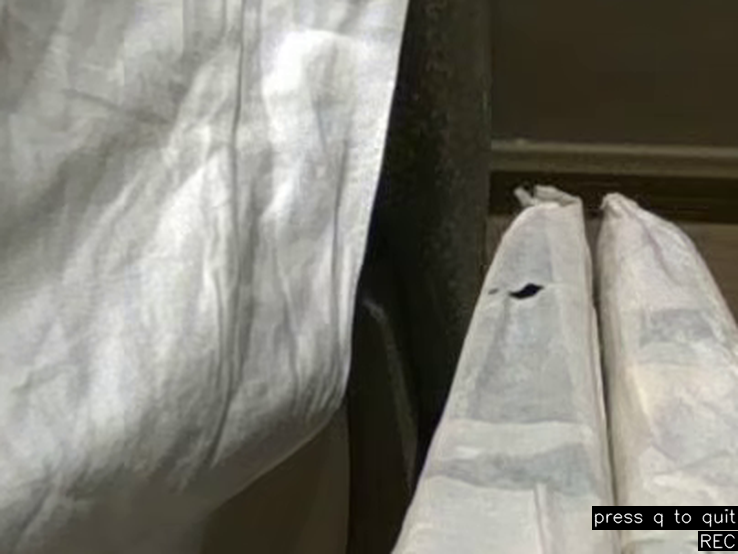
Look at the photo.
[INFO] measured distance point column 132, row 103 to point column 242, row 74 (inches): 1.3
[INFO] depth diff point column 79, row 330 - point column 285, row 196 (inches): -2.0
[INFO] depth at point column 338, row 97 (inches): 11.0
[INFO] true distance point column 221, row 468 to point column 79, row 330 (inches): 1.8
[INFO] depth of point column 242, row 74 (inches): 10.6
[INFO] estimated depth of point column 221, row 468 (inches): 9.7
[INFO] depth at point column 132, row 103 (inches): 9.6
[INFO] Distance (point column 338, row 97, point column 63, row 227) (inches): 3.2
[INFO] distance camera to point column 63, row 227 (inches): 8.8
